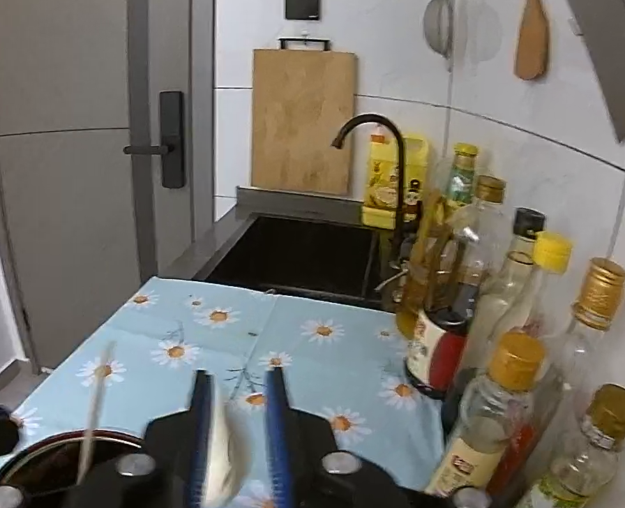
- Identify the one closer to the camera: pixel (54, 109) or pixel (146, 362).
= pixel (146, 362)
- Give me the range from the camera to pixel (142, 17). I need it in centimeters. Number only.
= 99.4
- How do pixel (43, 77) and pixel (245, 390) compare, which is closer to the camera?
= pixel (245, 390)
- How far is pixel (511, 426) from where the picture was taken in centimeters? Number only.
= 24.8
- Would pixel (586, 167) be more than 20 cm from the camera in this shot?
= Yes
